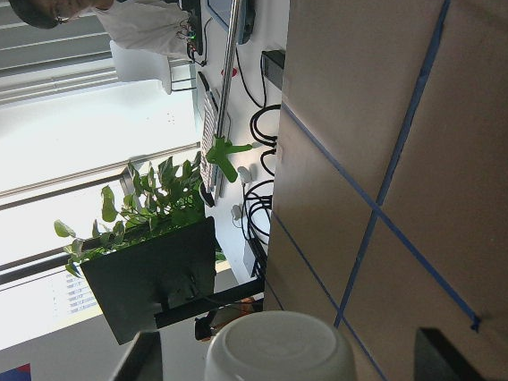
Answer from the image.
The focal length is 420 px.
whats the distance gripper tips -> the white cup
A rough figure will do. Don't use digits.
One centimetre
